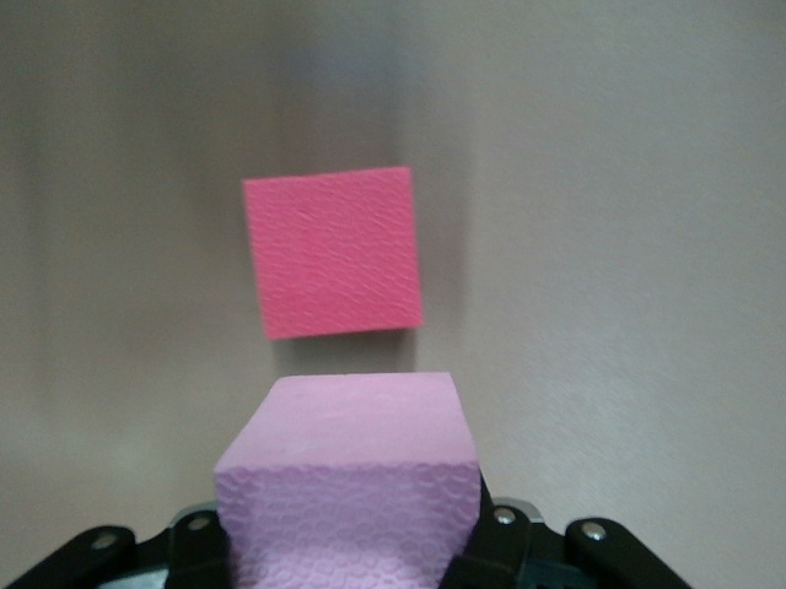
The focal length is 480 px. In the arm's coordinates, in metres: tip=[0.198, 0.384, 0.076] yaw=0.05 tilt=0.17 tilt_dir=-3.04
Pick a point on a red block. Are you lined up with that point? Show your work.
Red block: pixel (333, 252)
Where the gripper would land: (364, 469)
Error right in the image ≈ -0.014 m
Error up in the image ≈ 0.074 m
Image right, in the arm's axes = (cos(yaw), sin(yaw)) = (cos(0.05), sin(0.05)) = (0.999, 0.050)
Image up, in the arm's axes = (-sin(yaw), cos(yaw)) = (-0.050, 0.999)
Move = error right × image right + error up × image up = -0.014 × (0.999, 0.050) + 0.074 × (-0.050, 0.999) = (-0.018, 0.073) m
Target = tip + move = (0.198, 0.384) + (-0.018, 0.073) = (0.180, 0.457) m
Distance to move = √((-0.018)² + 0.073²) = 0.075 m
Lined up (within 0.02 m)? 0.075 ≥ 0.02, so no
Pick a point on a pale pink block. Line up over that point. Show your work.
Pale pink block: pixel (350, 466)
Where the gripper would land: (364, 469)
Error right in the image ≈ 0.009 m (measured in the arm's xy plane; from this camera angle, the point appears left of the landing spot)
Error up in the image ≈ 0.027 m
Image right, in the arm's axes = (cos(yaw), sin(yaw)) = (cos(0.05), sin(0.05)) = (0.999, 0.050)
Image up, in the arm's axes = (-sin(yaw), cos(yaw)) = (-0.050, 0.999)
Move = error right × image right + error up × image up = 0.009 × (0.999, 0.050) + 0.027 × (-0.050, 0.999) = (0.008, 0.027) m
Target = tip + move = (0.198, 0.384) + (0.008, 0.027) = (0.206, 0.411) m
Distance to move = √(0.008² + 0.027²) = 0.028 m
Lined up to begin with (within 0.02 m)? 0.028 ≥ 0.02, so no
